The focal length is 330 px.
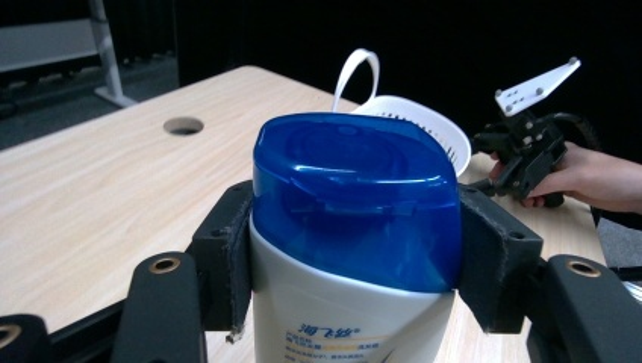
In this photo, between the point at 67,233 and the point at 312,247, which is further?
the point at 67,233

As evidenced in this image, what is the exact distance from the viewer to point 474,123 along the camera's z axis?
1.17m

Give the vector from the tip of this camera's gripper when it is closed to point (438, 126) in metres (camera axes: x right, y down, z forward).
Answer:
(0.113, -0.064, 0.229)

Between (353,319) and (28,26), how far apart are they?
181.4 centimetres

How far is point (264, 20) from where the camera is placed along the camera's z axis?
1.44m

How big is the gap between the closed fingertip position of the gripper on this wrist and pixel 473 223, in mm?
42

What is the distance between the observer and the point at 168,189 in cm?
33.0

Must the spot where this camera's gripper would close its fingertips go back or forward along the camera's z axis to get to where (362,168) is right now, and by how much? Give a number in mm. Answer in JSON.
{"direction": "back", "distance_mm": 40}

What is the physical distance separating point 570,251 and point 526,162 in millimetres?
115

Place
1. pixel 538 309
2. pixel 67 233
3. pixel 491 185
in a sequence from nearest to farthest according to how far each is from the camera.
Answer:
1. pixel 538 309
2. pixel 67 233
3. pixel 491 185

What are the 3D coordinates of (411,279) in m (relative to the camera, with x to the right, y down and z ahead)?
(0.021, 0.022, 0.074)

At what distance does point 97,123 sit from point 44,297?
0.24 metres

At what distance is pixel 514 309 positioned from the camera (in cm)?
7.2

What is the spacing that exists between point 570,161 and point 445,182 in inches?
15.18

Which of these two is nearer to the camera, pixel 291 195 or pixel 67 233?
pixel 291 195

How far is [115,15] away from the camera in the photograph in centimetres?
181.8

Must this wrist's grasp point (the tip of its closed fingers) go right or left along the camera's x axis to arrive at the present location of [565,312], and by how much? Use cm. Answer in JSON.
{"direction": "right", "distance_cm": 3.1}

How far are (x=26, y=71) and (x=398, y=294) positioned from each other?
2184 mm

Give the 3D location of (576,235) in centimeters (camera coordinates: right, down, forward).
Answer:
(31.1, 6.6, 39.4)

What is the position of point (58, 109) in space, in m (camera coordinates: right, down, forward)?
(-1.222, -0.334, 1.521)

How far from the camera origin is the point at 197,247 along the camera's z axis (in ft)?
0.23

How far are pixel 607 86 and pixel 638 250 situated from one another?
3.605 feet

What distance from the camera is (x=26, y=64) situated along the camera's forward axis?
134.2cm

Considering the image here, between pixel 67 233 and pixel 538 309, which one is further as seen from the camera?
pixel 67 233

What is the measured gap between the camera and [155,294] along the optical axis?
5.8 cm

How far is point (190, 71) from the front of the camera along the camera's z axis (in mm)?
1528

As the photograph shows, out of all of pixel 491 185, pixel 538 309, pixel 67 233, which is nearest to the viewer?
pixel 538 309
